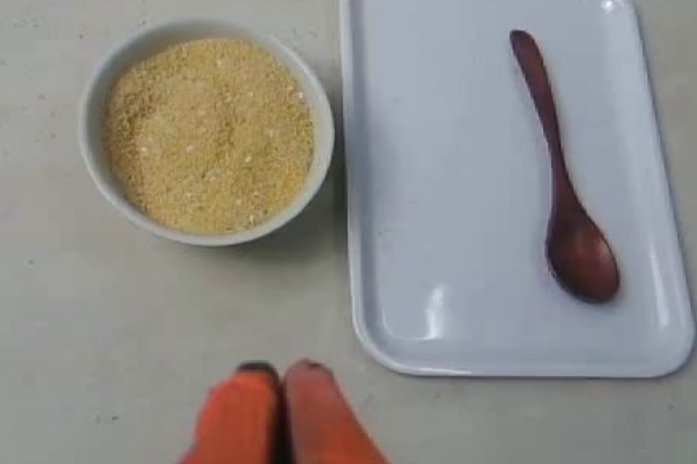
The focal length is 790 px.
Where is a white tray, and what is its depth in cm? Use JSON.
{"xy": [439, 181], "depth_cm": 46.2}
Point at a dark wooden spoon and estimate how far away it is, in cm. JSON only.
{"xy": [560, 173], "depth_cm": 46.0}
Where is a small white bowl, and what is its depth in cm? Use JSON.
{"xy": [95, 101], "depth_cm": 39.5}
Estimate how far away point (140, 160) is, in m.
0.410
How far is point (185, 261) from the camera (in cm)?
42.5
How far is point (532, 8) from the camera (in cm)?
51.1
